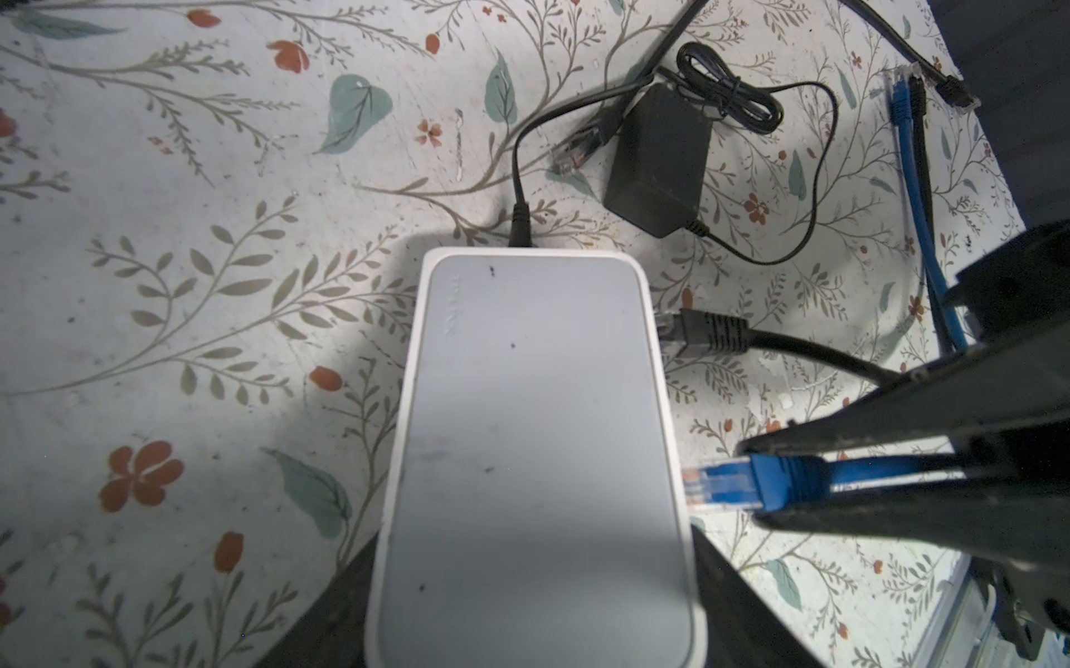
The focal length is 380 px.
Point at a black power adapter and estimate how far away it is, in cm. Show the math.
Pixel: (663, 149)
Edge pixels: (617, 150), (704, 172)
Size in the image = sqrt((704 - 617)^2 + (172 - 150)^2) = 90 px
Actual size ≈ 3.9 cm
Distance from the camera = focal length * actual size / size in the image = 380 * 3.9 / 90 = 16.5 cm
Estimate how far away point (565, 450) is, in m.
0.091
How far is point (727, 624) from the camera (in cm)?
6.9
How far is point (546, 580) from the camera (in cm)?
7.9
